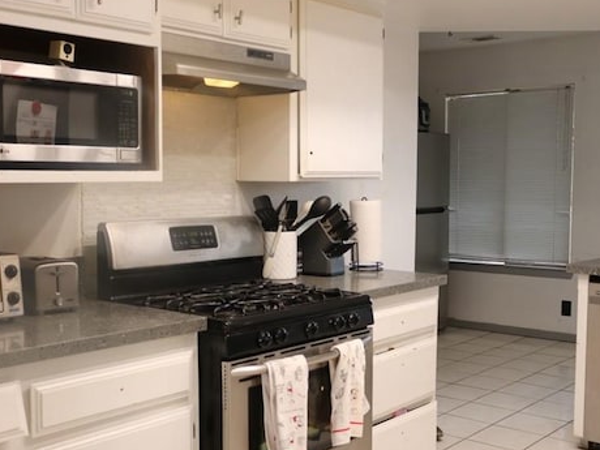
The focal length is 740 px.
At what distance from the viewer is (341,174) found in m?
3.43

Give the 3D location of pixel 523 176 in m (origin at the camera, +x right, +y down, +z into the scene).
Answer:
(1.90, -0.41, 6.25)

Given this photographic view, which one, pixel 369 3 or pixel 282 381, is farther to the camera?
pixel 369 3

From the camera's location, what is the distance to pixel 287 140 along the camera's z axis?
3207mm

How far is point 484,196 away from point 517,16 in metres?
2.58

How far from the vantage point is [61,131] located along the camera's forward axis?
2370 millimetres

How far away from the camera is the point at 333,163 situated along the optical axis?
3.38 meters

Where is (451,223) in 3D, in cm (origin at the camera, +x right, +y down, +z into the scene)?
(138, -1, 671)

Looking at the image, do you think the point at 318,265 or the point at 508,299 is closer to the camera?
the point at 318,265

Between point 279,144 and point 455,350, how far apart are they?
10.7ft

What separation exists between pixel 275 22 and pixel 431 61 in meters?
3.98

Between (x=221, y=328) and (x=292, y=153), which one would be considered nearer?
(x=221, y=328)

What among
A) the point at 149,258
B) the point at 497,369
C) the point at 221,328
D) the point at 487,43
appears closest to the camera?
the point at 221,328

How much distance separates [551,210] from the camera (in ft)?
20.1

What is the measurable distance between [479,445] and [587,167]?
3018mm

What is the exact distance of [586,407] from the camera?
3673 millimetres

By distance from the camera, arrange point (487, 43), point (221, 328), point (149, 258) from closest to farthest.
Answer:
point (221, 328), point (149, 258), point (487, 43)

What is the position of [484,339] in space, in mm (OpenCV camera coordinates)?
(1567, 974, 6244)

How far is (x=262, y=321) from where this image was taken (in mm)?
2434

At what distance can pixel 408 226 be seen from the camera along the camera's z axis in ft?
14.1

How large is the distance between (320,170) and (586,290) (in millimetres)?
1501

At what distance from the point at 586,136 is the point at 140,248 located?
436 centimetres

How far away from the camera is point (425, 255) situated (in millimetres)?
6155
